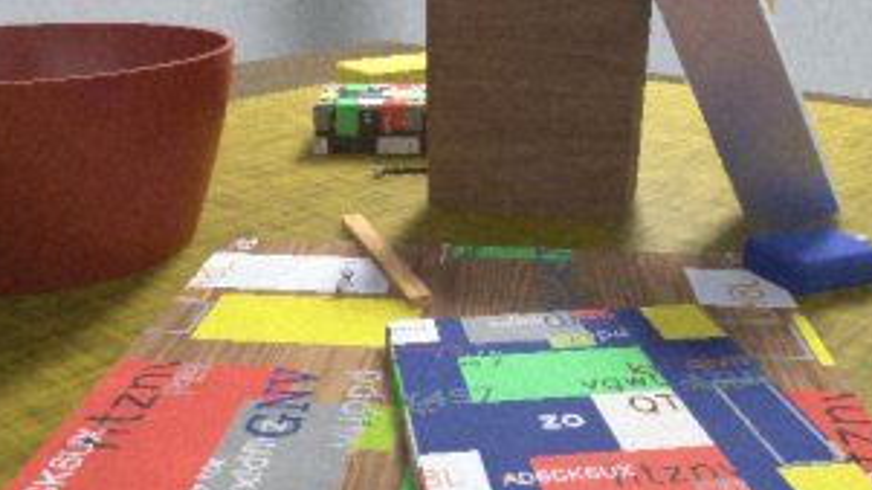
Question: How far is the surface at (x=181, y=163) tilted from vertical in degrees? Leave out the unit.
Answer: 17

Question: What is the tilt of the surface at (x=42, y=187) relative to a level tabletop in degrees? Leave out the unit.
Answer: 74

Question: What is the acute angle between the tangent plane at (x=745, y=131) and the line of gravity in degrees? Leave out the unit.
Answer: 0

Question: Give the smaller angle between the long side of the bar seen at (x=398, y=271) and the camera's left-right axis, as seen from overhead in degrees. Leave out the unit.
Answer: 71

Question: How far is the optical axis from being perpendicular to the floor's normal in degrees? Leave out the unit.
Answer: 20

